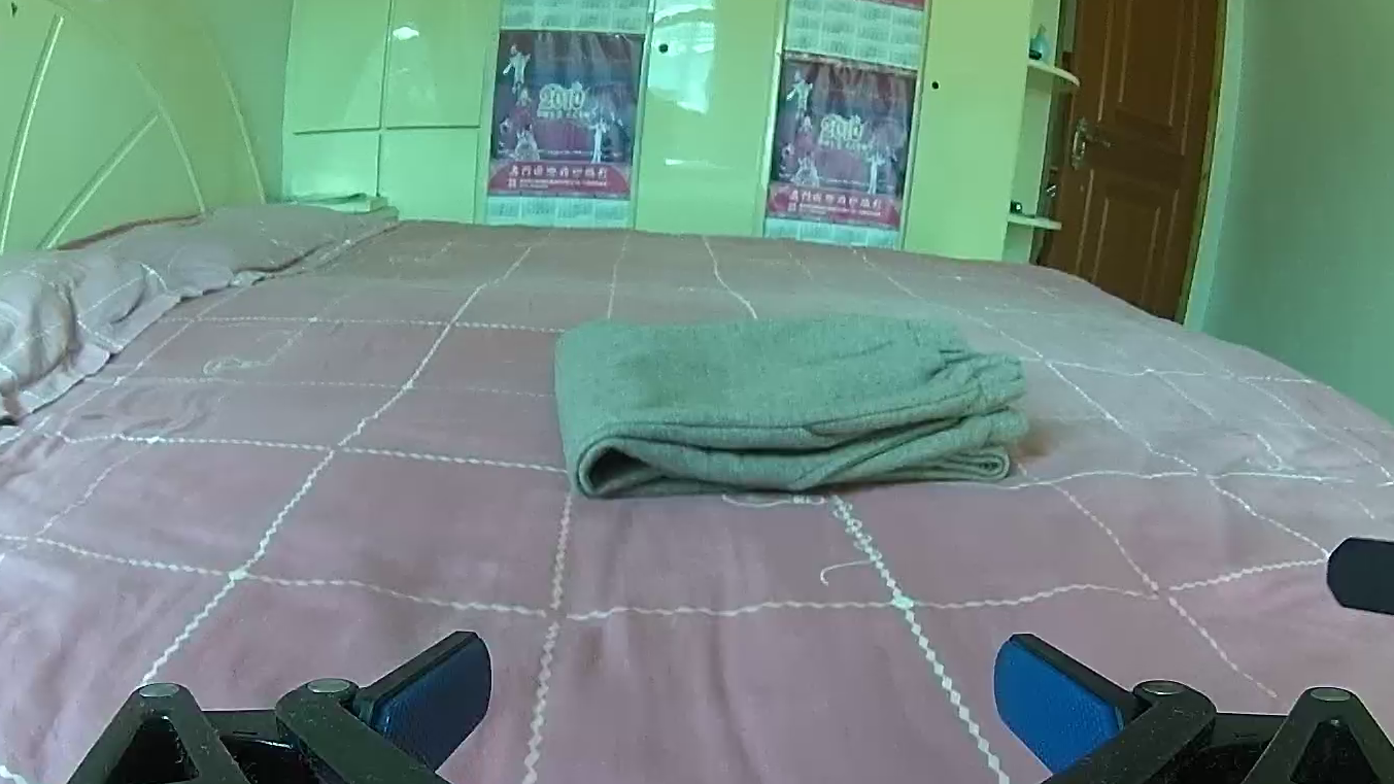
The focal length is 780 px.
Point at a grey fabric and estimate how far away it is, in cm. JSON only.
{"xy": [783, 405], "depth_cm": 47.7}
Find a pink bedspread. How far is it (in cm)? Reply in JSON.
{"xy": [313, 474], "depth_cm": 40.3}
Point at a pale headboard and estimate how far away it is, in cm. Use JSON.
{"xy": [107, 139], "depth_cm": 90.9}
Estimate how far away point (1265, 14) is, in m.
2.170
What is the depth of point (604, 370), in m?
0.506
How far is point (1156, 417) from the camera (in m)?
0.660
